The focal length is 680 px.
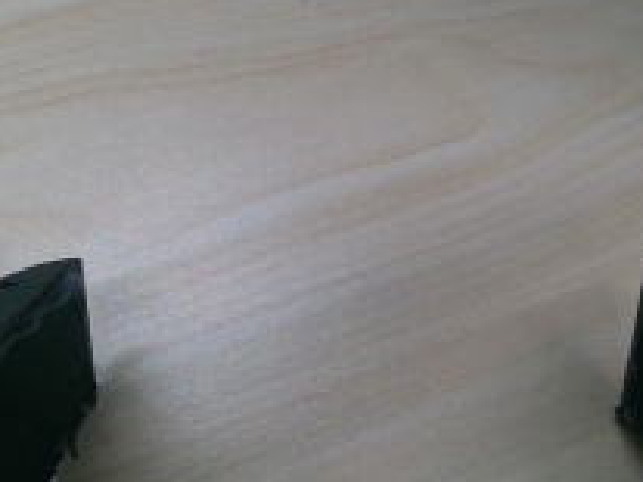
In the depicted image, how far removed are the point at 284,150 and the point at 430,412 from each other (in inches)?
2.13

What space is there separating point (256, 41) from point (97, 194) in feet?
0.15

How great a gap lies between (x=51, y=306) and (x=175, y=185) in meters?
0.05

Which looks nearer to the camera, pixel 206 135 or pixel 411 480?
pixel 411 480

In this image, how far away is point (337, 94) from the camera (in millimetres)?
133

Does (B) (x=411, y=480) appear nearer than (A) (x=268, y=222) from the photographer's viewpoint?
Yes

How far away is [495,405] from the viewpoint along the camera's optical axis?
0.336 ft

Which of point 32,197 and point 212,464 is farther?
point 32,197

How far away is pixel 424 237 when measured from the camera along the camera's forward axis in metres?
0.12

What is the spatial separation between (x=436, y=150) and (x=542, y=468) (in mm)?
59

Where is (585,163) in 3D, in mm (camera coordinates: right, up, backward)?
(49, 14, -126)

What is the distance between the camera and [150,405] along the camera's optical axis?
101 millimetres

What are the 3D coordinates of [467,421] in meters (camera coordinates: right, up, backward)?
(0.022, -0.027, -0.101)

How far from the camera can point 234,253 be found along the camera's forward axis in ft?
0.38

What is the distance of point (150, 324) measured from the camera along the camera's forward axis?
0.11 metres

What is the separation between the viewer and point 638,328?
88 mm

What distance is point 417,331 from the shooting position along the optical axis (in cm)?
10.8

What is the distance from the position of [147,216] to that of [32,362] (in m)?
0.05

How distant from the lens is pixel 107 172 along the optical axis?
0.12 meters

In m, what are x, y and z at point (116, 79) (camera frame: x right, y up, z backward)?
(-0.041, 0.032, -0.134)

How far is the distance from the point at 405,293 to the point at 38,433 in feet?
0.20
